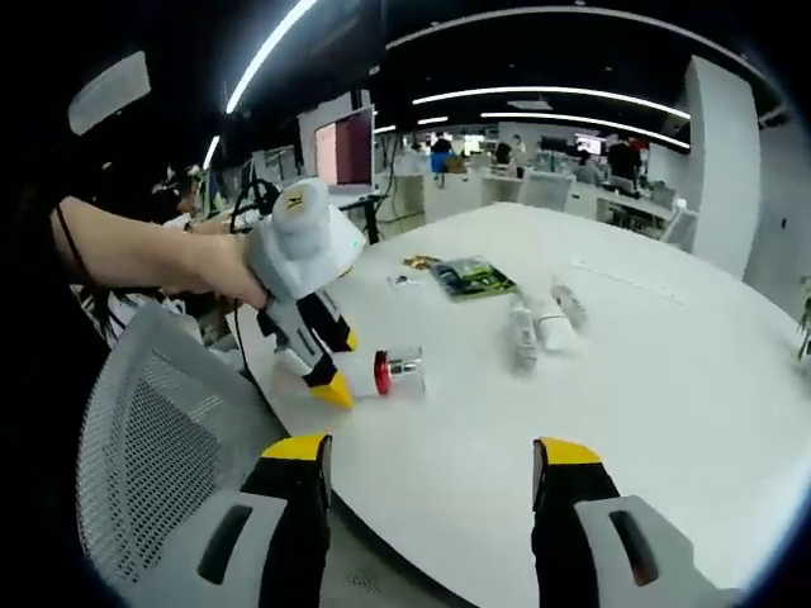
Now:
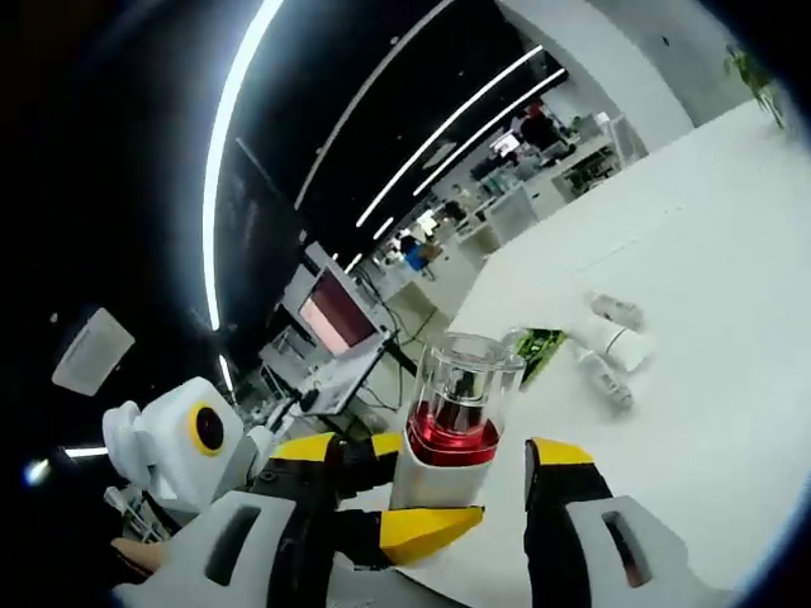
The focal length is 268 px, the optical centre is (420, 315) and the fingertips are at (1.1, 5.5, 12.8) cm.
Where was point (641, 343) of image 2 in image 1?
[571, 337]
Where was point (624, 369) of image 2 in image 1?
[544, 343]
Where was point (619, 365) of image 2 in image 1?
[542, 337]
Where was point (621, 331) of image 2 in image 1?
[560, 316]
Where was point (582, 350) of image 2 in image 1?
[521, 305]
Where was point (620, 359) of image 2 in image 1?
[545, 332]
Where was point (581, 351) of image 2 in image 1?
[519, 305]
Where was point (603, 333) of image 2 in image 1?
[546, 307]
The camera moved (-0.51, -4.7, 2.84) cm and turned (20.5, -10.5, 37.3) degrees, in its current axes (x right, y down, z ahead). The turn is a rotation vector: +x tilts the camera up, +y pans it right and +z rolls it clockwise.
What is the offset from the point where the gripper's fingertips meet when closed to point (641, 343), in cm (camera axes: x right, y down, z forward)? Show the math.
In image 1: (571, 337)
Lens distortion: too large to triangulate
Estimated depth ~ 22.0 cm
Right of the camera ~ 24.4 cm
Down from the camera ~ 3.2 cm
From the fingertips = (right, down, depth) - fingertips = (24.4, 3.2, 22.0) - (1.1, 5.5, 12.8) = (23.3, -2.3, 9.2) cm
If I closed now, would that point be between the fingertips? no
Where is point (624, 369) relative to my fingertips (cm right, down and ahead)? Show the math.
In image 1: (544, 343)
Lens distortion: too large to triangulate
Estimated depth ~ 22.4 cm
Right of the camera ~ 21.9 cm
Down from the camera ~ 5.8 cm
From the fingertips = (right, down, depth) - fingertips = (21.9, 5.8, 22.4) - (1.1, 5.5, 12.8) = (20.8, 0.3, 9.6) cm
If I closed now, would that point be between the fingertips? no
